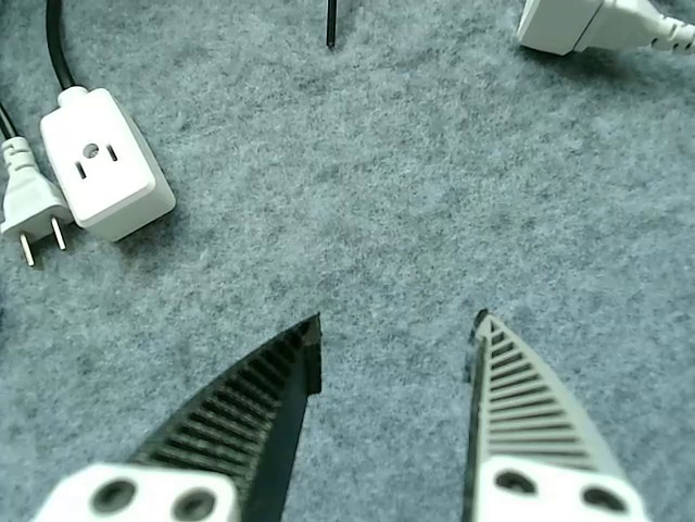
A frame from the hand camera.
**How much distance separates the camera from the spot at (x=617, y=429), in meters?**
About 0.155 m

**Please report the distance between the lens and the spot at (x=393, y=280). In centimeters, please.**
About 17.0 cm

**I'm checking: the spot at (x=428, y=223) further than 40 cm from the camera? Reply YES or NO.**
NO

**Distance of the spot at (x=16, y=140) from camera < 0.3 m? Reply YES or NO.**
YES

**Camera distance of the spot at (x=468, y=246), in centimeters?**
About 17.1 cm

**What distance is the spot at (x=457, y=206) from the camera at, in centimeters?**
About 17.4 cm

